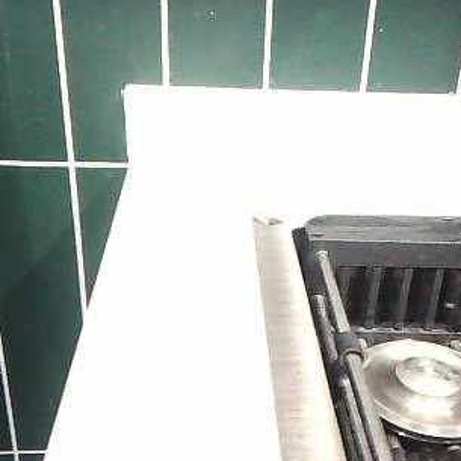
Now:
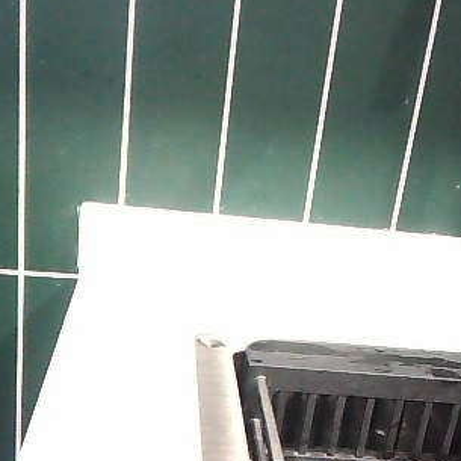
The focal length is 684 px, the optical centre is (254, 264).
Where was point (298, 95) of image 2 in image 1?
out of view
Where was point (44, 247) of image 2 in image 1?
[92, 135]
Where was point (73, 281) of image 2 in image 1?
[123, 171]
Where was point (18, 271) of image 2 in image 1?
[69, 162]
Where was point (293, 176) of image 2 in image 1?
[347, 41]
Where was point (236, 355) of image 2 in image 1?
[295, 231]
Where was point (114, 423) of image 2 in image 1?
[173, 300]
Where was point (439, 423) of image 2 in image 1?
out of view
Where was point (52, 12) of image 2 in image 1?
out of view
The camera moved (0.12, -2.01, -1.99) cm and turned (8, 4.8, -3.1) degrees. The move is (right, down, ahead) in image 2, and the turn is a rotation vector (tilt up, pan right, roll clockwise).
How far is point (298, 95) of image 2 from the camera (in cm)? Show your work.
Same point in image 1: out of view, so can't triangulate
Depth ≈ 54.5 cm
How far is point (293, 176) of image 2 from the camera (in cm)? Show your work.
Same point in image 1: (347, 41)
Lens distortion: small
With the camera's turn undone = (347, 41) rotated by (-8, -4.8, 3.1) degrees = (296, 148)
Parallax in y = 148 − 176 = -28 px
Pixels from centre = 148 − 264 = -116 px
Depth = (focal length × move down − pixels from centre × move ahead) / parallax = (684 × (-2.01) − (-116) × (-1.99)) / (-28) = (-1374.84 − 230.84) / (-28) = -1605.68 / (-28) = 57.3 cm
